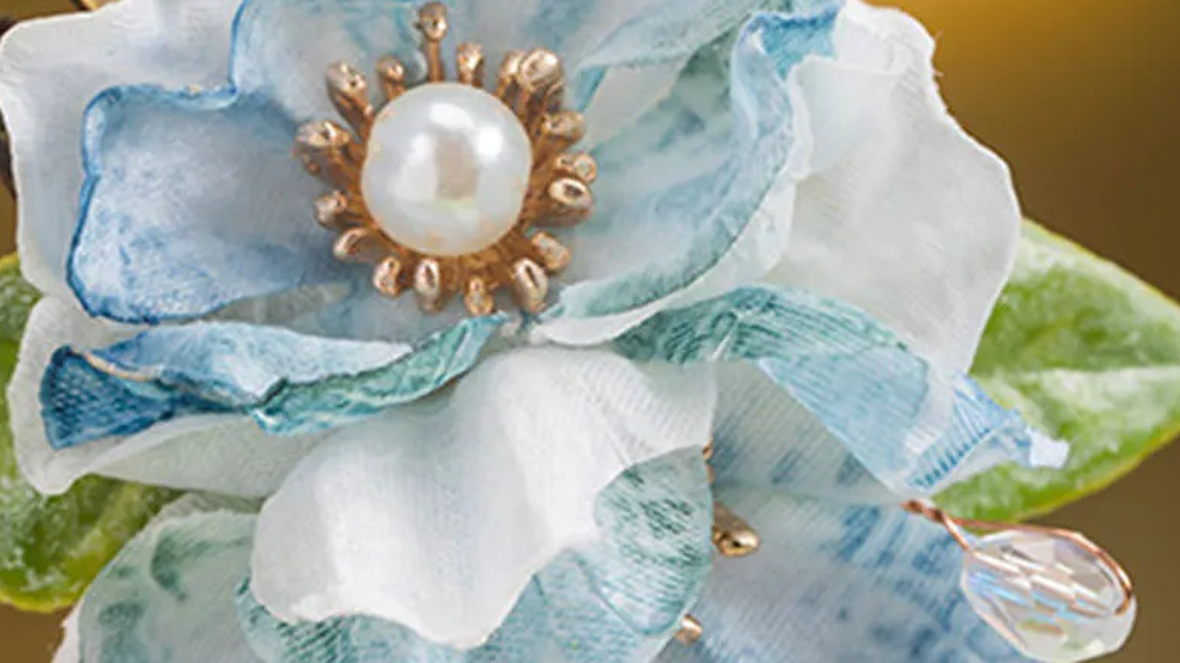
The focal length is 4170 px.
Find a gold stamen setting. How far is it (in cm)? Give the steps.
Position in the image: (535, 208)
Edge pixels: (327, 73), (567, 265)
Apparent span = √((567 − 327)² + (265 − 73)²) = 307 px
Real span ≈ 1.4 cm
Distance = focal length × real span / apparent span = 4170 × 1.4 / 307 = 19.0 cm
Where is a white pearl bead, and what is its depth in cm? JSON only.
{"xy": [445, 168], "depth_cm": 17.9}
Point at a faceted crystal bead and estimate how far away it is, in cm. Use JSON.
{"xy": [1046, 590], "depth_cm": 18.1}
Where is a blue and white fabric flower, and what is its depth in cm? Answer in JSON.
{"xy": [523, 368], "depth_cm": 17.7}
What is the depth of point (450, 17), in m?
0.186
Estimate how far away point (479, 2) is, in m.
0.186
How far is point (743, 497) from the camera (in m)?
0.190
